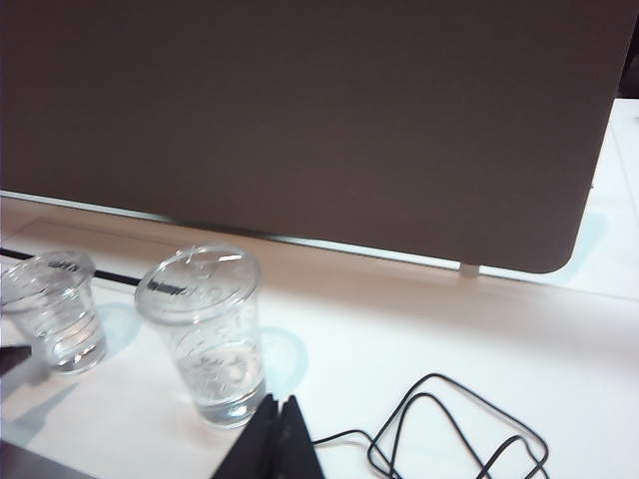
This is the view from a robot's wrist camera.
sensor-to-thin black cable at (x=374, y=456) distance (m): 0.377
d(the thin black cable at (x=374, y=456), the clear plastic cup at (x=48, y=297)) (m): 0.329
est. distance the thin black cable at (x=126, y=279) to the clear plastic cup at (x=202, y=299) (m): 0.324
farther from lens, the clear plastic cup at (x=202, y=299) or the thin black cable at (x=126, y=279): thin black cable
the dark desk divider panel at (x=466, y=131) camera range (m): 0.434
